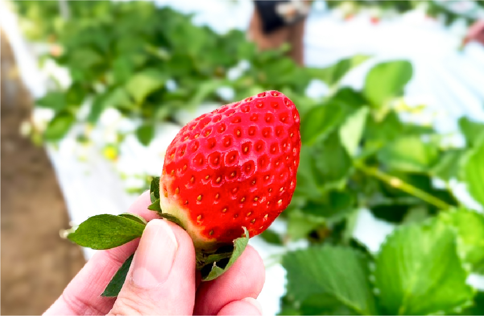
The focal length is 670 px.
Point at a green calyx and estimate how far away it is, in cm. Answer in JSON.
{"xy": [134, 229], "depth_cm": 21.3}
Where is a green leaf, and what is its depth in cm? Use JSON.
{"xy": [106, 231], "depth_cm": 20.5}
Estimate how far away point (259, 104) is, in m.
0.221
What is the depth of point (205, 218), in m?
0.216
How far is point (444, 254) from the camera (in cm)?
26.6
